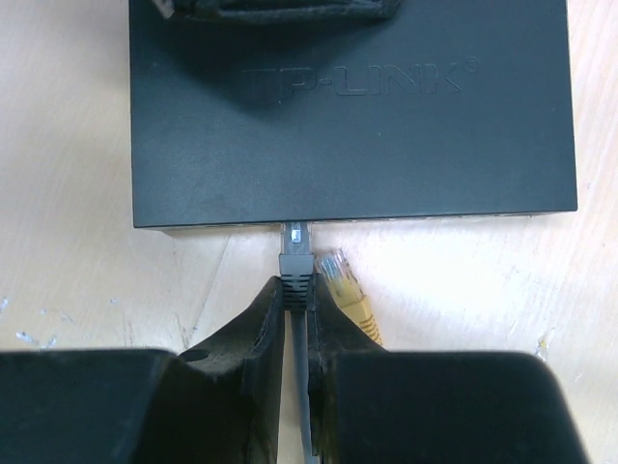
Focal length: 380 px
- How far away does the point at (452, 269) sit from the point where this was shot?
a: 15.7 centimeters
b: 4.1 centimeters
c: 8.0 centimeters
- a: 15.7 centimeters
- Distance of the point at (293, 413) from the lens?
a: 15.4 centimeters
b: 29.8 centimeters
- a: 15.4 centimeters
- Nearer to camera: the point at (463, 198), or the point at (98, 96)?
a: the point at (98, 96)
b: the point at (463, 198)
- b: the point at (463, 198)
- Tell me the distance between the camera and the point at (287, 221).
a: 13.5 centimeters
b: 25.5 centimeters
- a: 13.5 centimeters
